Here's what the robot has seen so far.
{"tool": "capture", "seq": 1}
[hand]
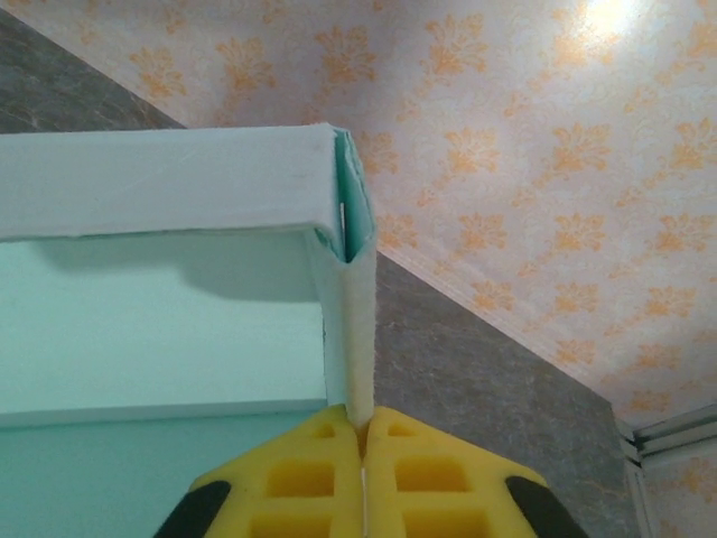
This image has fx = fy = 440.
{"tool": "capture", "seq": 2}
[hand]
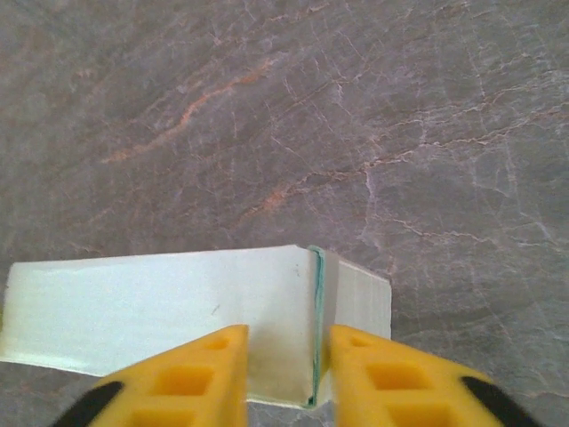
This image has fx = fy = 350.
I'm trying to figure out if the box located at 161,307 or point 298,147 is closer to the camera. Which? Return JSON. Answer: {"answer": "box located at 161,307"}
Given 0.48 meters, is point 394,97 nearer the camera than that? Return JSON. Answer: {"answer": true}
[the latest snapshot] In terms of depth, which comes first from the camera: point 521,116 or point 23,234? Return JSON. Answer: {"answer": "point 521,116"}
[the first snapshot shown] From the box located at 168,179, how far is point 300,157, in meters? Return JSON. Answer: {"answer_m": 0.024}
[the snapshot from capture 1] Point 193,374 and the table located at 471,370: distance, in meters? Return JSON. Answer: {"answer_m": 0.373}
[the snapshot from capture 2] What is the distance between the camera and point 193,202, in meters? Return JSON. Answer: {"answer_m": 0.253}
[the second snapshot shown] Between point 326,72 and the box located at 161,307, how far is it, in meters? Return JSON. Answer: {"answer_m": 0.183}
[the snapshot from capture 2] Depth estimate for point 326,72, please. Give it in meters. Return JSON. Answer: {"answer_m": 0.229}
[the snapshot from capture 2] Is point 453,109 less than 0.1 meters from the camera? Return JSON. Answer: {"answer": false}
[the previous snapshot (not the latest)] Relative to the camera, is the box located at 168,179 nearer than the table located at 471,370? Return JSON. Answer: {"answer": true}
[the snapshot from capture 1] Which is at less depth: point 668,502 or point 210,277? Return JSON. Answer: {"answer": "point 210,277"}
